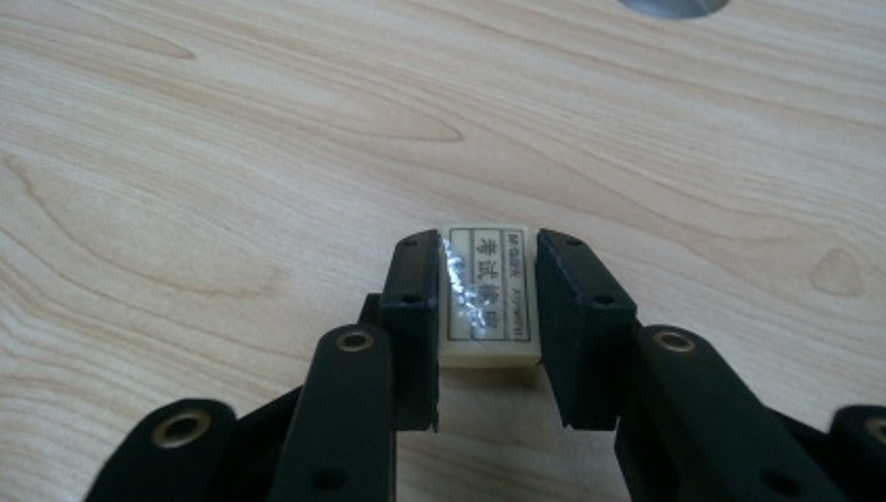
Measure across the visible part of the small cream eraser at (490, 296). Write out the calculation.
Physical span: about 2.9 cm
Endpoints: (490, 224), (490, 367)
Span in the image = 367 - 224 = 143 px
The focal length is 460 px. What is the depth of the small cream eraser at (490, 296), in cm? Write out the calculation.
Distance from the camera = focal length * physical span / span in the image = 460 * 2.9 / 143 = 9.3 cm
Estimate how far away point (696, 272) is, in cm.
11.5
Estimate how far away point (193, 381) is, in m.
0.105
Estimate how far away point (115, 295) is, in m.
0.115
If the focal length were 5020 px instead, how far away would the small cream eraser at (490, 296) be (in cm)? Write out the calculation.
Distance from the camera = focal length * physical span / span in the image = 5020 * 2.9 / 143 = 101.8 cm
